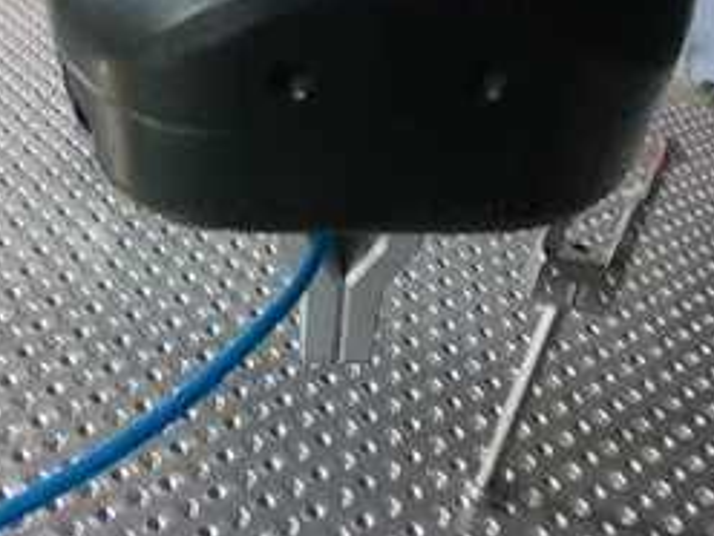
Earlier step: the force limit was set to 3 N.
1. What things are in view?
A dark gripper body with metal fingers, a blue cable, and a metal piece with a thin rod on a dimpled metal surface.
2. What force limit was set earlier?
The force limit was set to 3 N.
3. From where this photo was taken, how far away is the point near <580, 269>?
12.0in
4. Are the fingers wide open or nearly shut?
Nearly shut
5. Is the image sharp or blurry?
Somewhat blurry
